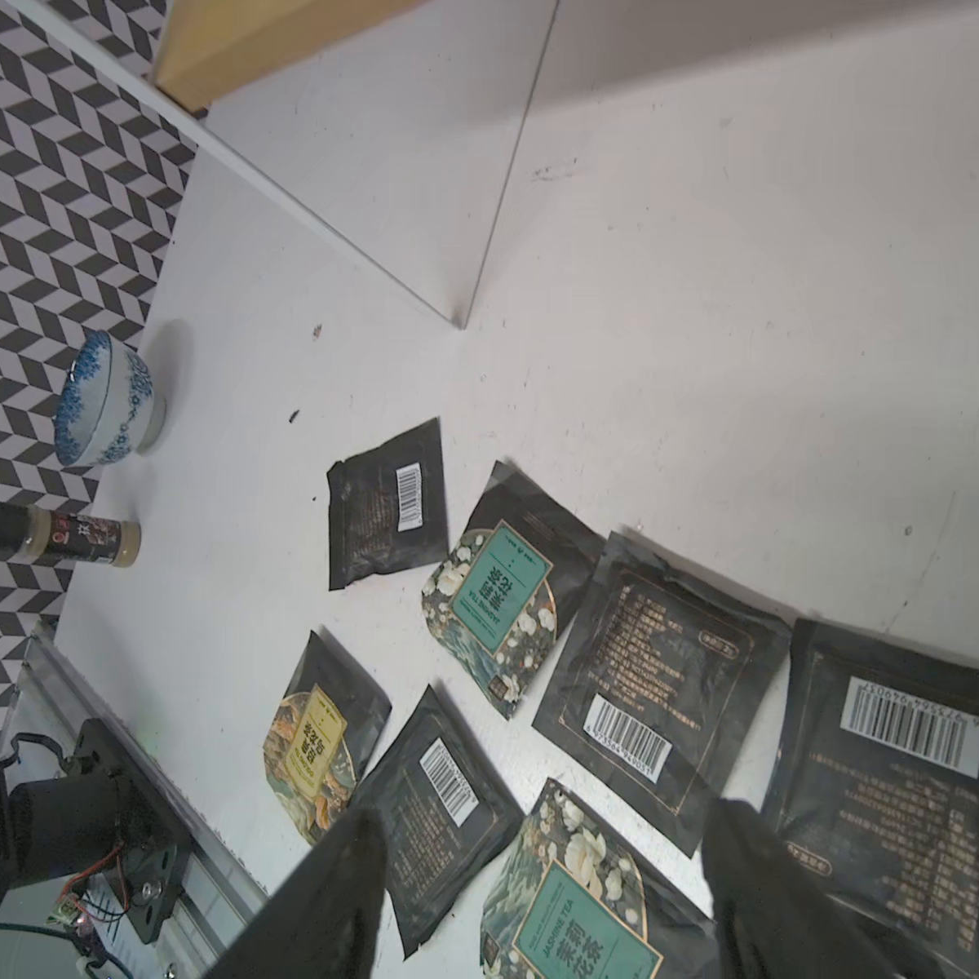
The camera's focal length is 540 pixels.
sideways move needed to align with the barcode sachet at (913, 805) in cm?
right: 11.7
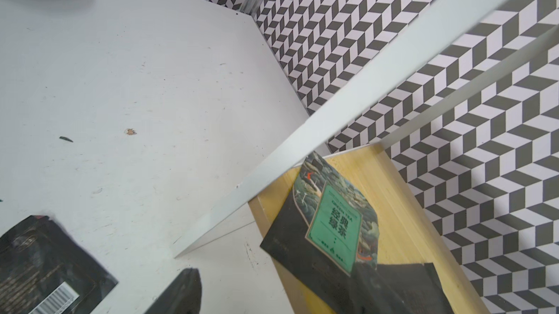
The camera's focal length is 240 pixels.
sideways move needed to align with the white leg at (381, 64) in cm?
right: 4.1
